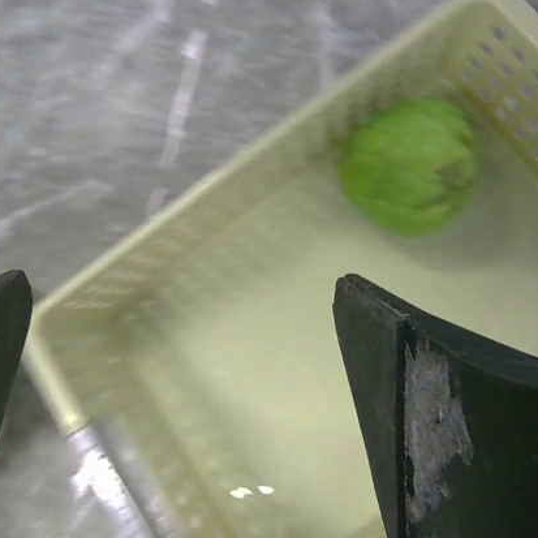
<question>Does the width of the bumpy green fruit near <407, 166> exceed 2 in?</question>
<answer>yes</answer>
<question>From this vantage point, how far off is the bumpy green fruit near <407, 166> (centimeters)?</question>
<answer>Looks like 24.4 cm.</answer>
